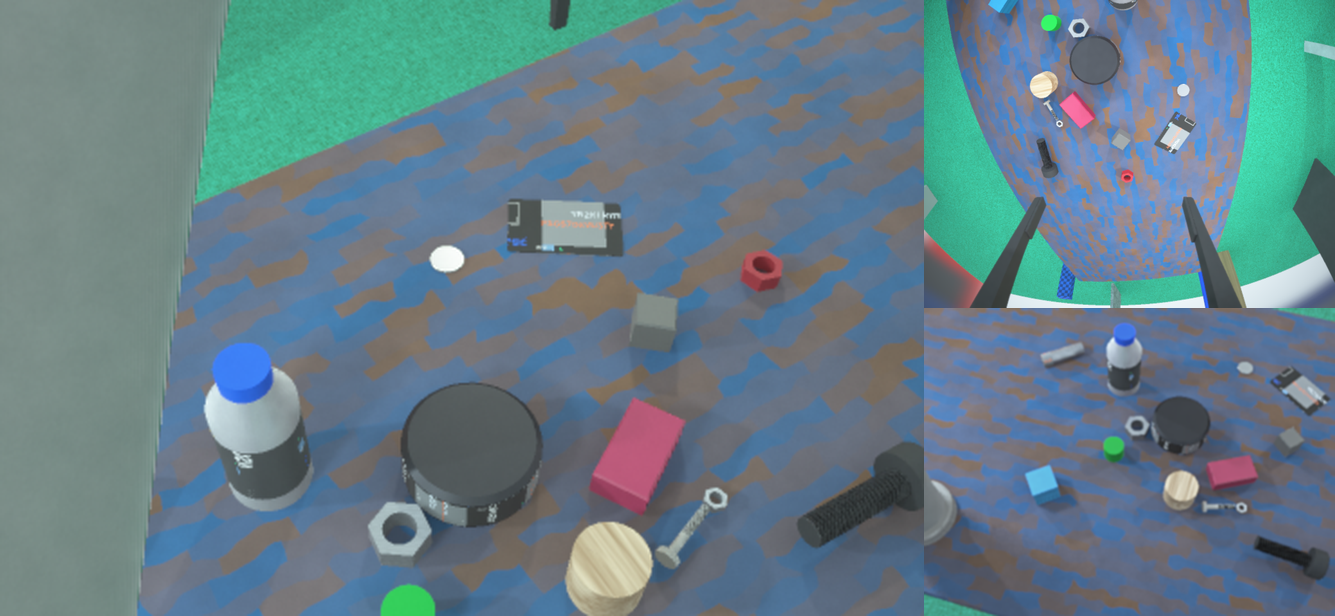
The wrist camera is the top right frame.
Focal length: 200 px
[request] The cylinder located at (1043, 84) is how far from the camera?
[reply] ~319 millimetres
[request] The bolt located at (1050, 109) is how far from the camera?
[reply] ~369 millimetres
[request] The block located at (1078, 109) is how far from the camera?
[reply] ~359 millimetres
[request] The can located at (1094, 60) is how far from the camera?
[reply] ~299 millimetres
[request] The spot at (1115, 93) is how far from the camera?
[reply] ~365 millimetres
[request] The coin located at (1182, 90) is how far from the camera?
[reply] ~359 millimetres
